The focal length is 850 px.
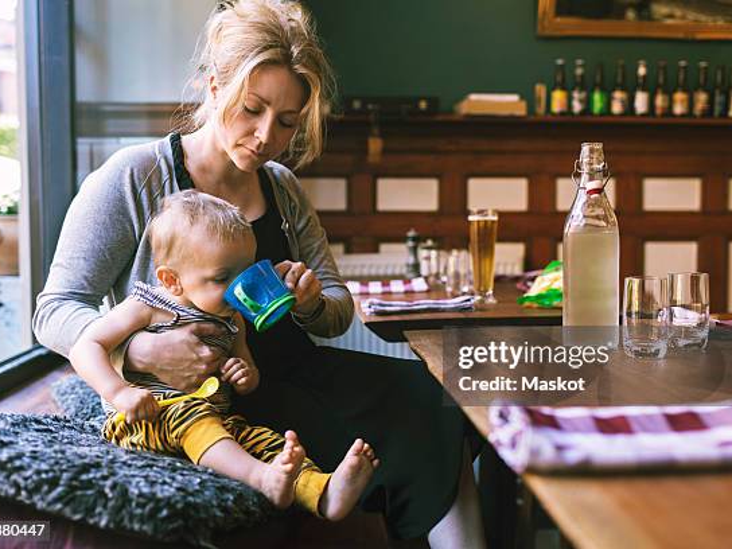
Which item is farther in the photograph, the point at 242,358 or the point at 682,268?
the point at 682,268

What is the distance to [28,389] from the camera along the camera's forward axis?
2409 mm

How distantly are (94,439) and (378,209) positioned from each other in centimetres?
347

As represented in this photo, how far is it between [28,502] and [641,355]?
815 mm

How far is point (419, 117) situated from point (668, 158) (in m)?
1.50

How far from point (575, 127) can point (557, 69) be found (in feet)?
1.21

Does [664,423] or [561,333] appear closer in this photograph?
[664,423]

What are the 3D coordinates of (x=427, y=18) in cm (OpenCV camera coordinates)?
(34, -144, 478)

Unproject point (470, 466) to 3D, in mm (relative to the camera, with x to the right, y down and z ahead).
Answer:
(172, 315, 1397)

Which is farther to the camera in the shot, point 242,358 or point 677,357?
point 242,358

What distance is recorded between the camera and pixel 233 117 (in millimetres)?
1526

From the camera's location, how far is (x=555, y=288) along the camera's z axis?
1930 millimetres

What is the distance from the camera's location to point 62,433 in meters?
1.31

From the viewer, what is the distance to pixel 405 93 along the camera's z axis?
188 inches

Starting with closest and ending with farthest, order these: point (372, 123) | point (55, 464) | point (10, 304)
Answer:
1. point (55, 464)
2. point (10, 304)
3. point (372, 123)

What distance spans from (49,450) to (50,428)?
25 cm

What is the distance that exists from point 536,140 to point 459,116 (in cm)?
50

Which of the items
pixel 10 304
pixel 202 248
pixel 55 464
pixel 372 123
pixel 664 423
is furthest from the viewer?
pixel 372 123

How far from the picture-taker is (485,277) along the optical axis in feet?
6.76

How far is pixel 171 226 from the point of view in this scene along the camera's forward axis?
137 cm

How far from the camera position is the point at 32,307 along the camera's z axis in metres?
2.81

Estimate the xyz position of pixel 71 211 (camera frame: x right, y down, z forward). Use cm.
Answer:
(-52, -11, 150)

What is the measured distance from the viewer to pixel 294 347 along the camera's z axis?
5.43 ft
